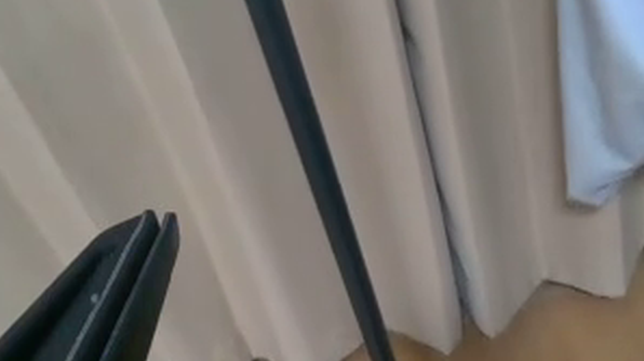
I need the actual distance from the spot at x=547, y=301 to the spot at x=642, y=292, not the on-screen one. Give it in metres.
Somewhere around 0.140 m.
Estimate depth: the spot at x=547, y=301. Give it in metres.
It's about 1.050 m away.
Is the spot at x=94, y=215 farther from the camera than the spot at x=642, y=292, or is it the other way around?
the spot at x=642, y=292
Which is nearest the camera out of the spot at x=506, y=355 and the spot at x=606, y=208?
The spot at x=606, y=208 is closer to the camera.
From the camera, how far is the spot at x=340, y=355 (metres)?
About 1.011 m from the camera.
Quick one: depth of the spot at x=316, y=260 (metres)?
I'd say 0.889 m.
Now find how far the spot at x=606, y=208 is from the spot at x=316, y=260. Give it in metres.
It's about 0.365 m.
